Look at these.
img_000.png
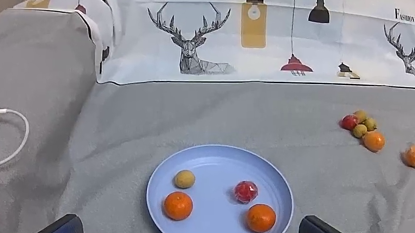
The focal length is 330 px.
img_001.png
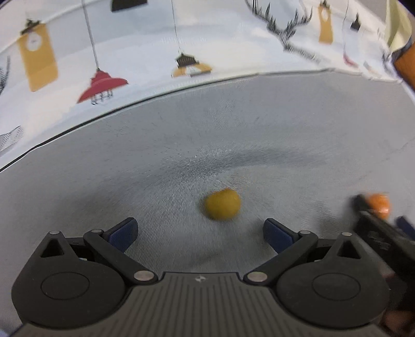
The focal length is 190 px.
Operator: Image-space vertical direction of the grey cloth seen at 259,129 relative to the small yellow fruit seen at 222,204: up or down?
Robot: Up.
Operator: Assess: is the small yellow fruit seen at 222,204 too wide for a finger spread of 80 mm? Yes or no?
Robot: No.
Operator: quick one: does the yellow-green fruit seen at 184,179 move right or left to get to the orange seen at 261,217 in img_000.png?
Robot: Right.
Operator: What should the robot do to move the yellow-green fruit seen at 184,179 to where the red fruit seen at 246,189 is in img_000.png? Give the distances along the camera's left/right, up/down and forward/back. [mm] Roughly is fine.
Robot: Right: 84 mm, down: 12 mm, back: 19 mm.
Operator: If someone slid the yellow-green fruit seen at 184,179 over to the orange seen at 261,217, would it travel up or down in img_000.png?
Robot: Down.
